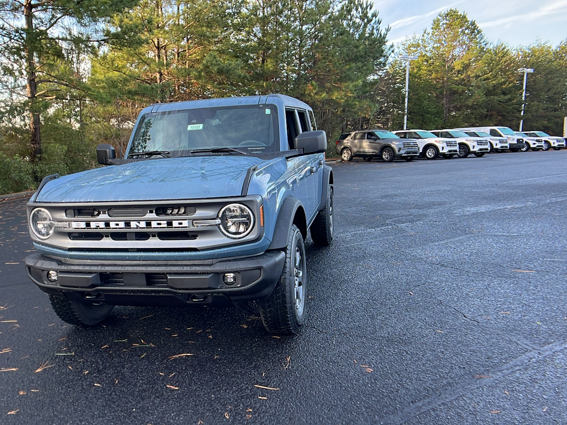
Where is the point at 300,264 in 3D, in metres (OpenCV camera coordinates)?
(0.14, 0.44, 3.43)

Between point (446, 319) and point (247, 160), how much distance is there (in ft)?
7.03

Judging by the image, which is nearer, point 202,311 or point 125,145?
point 202,311

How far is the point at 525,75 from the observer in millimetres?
45957

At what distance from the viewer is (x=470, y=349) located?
9.88ft

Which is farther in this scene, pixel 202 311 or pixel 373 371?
pixel 202 311

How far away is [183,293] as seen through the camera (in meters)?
2.46

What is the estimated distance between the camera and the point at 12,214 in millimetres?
9076

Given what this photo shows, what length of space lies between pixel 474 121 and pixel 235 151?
50427 mm

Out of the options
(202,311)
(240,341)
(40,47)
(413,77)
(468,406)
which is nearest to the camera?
(468,406)

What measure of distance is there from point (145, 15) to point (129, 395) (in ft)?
56.7

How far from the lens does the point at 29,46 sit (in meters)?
12.0

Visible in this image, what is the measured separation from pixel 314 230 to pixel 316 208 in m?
0.73

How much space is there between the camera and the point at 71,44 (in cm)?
1318

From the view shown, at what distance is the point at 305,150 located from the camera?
12.5 feet

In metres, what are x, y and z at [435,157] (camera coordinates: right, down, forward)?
(9.87, -3.61, 26.86)

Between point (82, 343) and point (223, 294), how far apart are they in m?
1.45

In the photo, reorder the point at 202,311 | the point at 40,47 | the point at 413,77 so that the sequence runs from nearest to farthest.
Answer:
1. the point at 202,311
2. the point at 40,47
3. the point at 413,77

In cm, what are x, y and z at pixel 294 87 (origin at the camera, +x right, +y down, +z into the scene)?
(57, -692, 2257)

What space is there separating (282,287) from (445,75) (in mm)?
47101

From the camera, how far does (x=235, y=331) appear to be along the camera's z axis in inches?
130

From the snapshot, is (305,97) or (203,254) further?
(305,97)

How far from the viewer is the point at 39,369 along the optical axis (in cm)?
279
